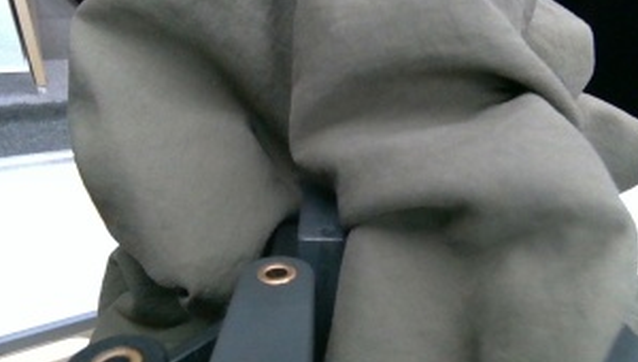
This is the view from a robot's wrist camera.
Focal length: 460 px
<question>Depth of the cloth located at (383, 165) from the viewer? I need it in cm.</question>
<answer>Estimated at 7.4 centimetres.</answer>
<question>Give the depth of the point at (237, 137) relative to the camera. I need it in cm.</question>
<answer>9.3 centimetres.</answer>
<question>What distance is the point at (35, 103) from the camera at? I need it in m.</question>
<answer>It's 1.297 metres away.</answer>
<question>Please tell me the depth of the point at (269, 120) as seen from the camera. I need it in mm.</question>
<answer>It's roughly 94 millimetres from the lens.</answer>
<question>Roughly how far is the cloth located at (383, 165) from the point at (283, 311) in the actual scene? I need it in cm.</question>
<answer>Close to 2.7 centimetres.</answer>
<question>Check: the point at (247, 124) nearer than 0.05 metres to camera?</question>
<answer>Nope.</answer>
